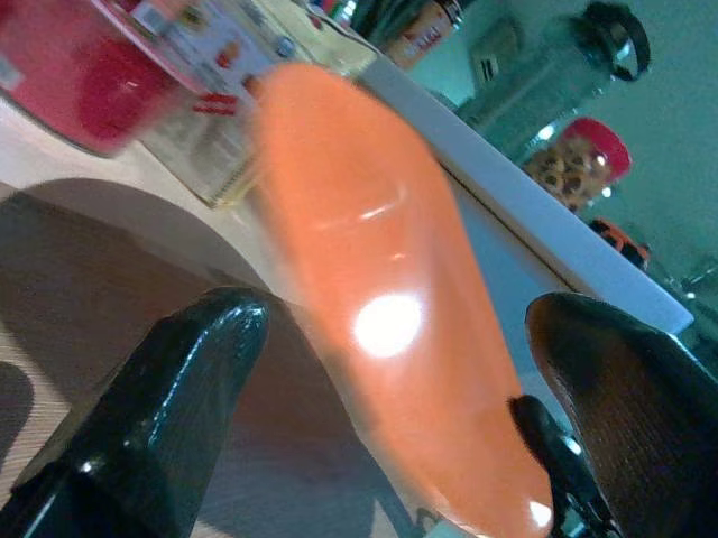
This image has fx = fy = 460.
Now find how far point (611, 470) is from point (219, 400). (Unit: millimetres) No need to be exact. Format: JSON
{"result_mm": 65}
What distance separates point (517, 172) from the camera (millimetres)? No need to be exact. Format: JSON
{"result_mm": 438}
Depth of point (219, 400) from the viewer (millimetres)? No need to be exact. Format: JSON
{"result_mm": 77}
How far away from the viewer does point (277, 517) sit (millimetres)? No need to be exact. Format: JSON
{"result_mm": 186}
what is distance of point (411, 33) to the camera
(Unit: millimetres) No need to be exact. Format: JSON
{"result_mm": 661}
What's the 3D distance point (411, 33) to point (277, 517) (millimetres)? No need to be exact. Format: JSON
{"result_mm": 659}
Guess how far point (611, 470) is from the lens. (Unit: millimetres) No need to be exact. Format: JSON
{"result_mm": 73}
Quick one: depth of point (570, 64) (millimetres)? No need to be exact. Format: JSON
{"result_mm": 666}
